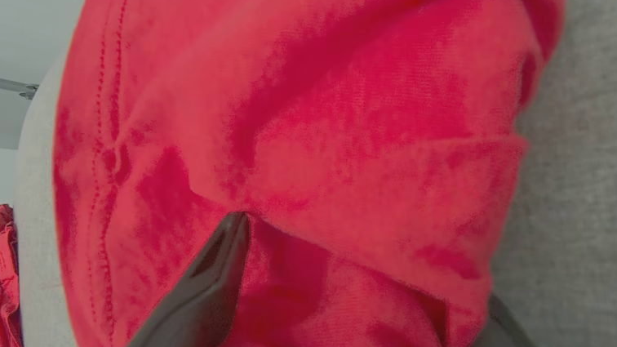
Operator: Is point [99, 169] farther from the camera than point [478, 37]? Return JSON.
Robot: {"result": true}
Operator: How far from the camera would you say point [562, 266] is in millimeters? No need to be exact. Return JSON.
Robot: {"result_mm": 81}
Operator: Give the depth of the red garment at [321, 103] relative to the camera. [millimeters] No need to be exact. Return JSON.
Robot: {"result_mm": 91}
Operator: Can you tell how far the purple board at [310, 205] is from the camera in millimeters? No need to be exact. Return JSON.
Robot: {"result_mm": null}
